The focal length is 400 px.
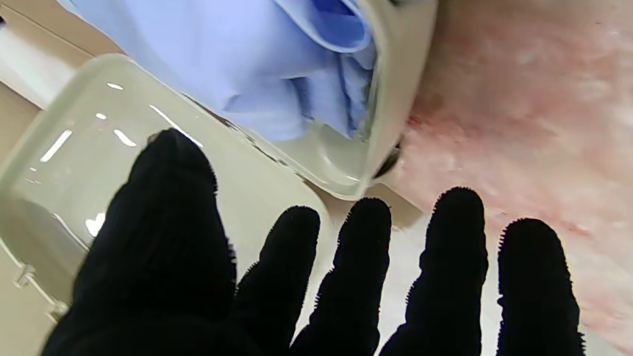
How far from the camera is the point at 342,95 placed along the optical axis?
0.229 meters

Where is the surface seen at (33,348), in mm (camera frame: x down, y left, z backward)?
(135, 226, -304)

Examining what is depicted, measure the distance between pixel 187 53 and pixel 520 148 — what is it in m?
0.190

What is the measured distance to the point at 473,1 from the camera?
0.185 metres

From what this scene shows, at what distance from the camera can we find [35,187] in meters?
0.364

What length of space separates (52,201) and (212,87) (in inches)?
10.98

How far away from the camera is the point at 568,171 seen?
0.762ft

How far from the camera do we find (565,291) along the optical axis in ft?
0.361

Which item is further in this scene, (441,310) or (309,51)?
(309,51)

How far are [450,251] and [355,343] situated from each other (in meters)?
0.039

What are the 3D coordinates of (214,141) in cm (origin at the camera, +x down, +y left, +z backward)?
(-3.6, 10.2, -39.4)

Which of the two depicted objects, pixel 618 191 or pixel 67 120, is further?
pixel 67 120

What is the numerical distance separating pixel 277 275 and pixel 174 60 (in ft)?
0.397

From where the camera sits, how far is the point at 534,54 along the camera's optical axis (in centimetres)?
18.6

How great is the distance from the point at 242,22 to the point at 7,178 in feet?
1.102

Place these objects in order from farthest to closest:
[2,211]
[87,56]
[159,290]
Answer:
[87,56] > [2,211] > [159,290]

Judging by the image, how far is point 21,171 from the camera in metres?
0.366

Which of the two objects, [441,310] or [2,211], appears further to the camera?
[2,211]

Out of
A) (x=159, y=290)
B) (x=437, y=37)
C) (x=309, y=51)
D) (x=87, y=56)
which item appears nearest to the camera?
(x=159, y=290)

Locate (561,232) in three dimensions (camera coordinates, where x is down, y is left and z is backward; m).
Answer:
(0.037, -0.164, -0.282)

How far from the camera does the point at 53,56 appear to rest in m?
0.415

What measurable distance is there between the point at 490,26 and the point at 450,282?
0.430 feet

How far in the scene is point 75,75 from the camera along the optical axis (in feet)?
1.295
